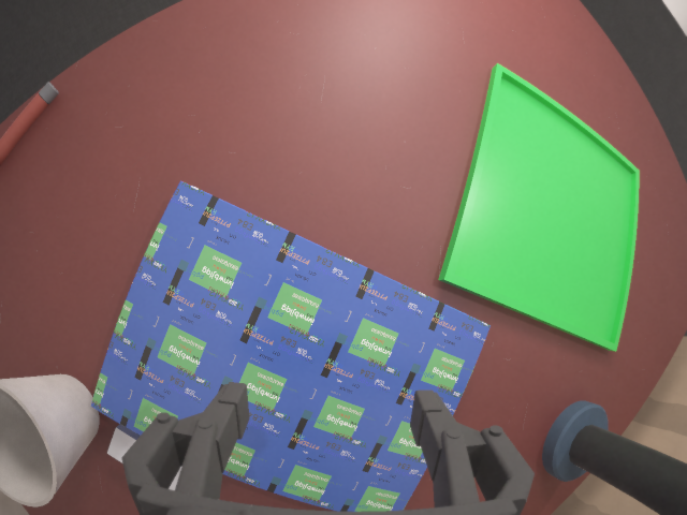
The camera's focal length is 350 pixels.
**Question:** What distance is the marker seen at (26, 119) from the camera at in inches?
**Answer:** 8.2 in

**Question:** Depth to the cup seen at (58, 429), please. (in inches)
**Answer:** 5.9 in

**Question:** Could you estimate how far the surface at (294, 116) is from the camera in inches?
**Answer:** 10.5 in

**Question:** I need to know which is nearer the camera, the tray seen at (545, 216) or the box seen at (292, 351).
**Answer:** The box

**Question:** Let me check the distance from the surface at (371, 398) to the marker seen at (26, 119). (in inches)
**Answer:** 15.0 in

